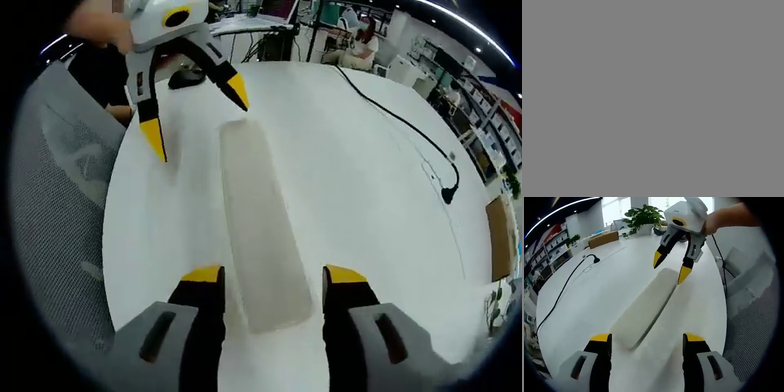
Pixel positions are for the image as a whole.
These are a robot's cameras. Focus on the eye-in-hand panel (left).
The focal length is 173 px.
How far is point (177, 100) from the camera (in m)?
0.297
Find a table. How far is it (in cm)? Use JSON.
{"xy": [367, 188], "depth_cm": 21.5}
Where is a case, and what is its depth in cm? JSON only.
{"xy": [259, 231], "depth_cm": 17.8}
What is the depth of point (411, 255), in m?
0.167
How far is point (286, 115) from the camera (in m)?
0.277
